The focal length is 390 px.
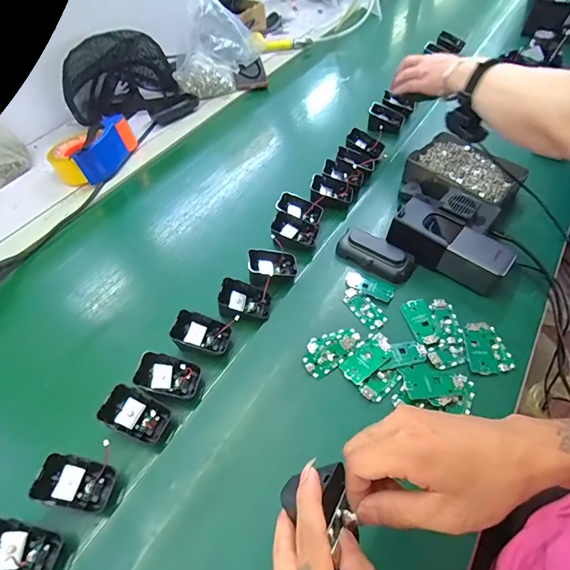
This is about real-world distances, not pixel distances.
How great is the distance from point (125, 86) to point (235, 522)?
37.65 inches

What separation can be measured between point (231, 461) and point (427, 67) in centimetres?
63.5

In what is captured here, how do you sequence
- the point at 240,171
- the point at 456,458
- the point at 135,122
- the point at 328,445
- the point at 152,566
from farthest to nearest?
the point at 135,122
the point at 240,171
the point at 328,445
the point at 152,566
the point at 456,458

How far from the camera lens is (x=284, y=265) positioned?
1.847ft

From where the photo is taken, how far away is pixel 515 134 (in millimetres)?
502

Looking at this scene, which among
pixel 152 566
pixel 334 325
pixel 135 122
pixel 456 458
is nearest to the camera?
pixel 456 458

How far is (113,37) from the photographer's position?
0.816 meters

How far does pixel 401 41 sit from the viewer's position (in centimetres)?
151.8

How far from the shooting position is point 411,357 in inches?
18.33

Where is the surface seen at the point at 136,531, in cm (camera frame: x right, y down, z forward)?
(-13.7, 22.8, 36.3)

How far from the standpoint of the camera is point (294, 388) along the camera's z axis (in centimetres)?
44.1

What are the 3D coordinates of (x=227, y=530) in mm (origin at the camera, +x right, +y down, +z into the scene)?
(-54, 232, 371)

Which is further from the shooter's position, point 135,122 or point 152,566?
point 135,122

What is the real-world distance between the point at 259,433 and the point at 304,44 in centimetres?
103.4

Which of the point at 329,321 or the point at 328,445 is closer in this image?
the point at 328,445

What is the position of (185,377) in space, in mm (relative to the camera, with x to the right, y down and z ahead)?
(-115, 108, 455)

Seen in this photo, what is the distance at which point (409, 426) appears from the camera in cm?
26.1

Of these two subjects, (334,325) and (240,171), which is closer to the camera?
(334,325)

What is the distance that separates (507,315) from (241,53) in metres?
0.748

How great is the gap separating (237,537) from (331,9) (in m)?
1.421

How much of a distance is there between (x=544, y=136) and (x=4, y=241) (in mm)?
806

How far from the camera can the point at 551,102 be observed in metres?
0.467

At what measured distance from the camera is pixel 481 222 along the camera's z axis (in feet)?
1.801
